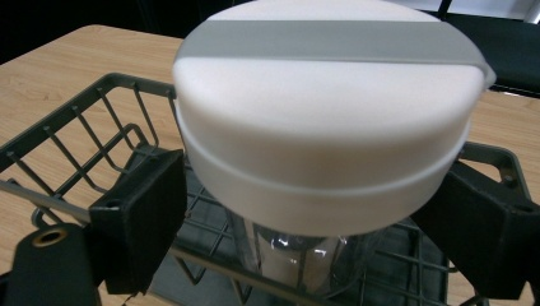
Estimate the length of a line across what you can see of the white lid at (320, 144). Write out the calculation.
Physical span ≈ 4.0 cm
Edge pixels: (309, 235), (331, 61)
Span in pixels = √((331 - 309)² + (235 - 61)²) = 175 px
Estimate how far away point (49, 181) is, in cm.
24.9
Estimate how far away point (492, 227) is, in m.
0.064
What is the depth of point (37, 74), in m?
0.386
